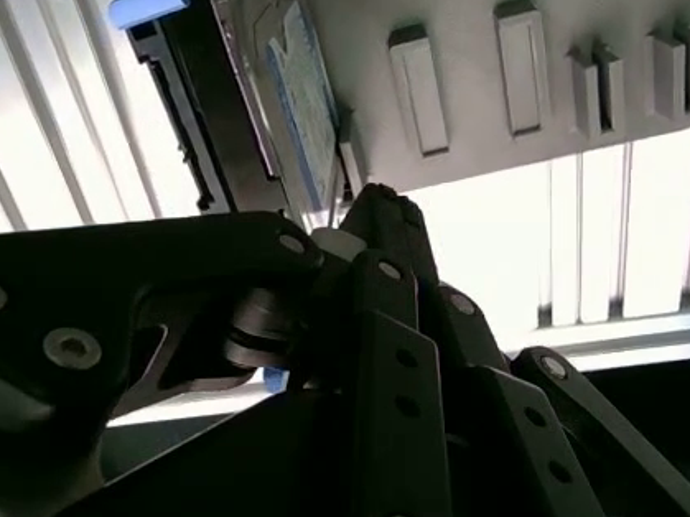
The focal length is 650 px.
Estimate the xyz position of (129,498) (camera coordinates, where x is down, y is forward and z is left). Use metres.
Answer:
(0.024, 0.065, 0.022)

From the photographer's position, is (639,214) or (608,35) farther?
(639,214)

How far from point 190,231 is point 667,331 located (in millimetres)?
352

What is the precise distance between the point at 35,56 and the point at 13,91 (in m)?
0.022

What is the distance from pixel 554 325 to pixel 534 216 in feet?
0.243

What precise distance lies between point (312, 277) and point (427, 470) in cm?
4.5

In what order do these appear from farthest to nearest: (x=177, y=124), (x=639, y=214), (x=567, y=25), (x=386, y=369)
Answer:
(x=639, y=214) → (x=567, y=25) → (x=177, y=124) → (x=386, y=369)

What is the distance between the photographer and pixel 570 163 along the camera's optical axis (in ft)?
1.074

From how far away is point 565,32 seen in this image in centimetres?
28.8

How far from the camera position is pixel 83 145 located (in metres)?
0.329

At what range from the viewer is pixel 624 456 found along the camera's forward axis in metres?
0.103

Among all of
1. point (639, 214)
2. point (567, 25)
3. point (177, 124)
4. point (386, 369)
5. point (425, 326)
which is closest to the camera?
point (386, 369)

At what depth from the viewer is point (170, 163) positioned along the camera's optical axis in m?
0.333

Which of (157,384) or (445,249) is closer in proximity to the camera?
(157,384)

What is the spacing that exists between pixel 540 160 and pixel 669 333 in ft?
0.475

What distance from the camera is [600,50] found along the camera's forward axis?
285mm

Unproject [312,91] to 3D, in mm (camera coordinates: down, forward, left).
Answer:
(-63, 247, 12)

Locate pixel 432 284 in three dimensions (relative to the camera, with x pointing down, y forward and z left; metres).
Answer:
(0.005, 0.129, -0.017)

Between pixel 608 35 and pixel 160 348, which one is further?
pixel 608 35

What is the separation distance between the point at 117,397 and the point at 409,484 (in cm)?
3.4

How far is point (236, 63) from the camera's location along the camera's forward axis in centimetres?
15.3

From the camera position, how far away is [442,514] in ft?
0.228

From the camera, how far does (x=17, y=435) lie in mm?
70
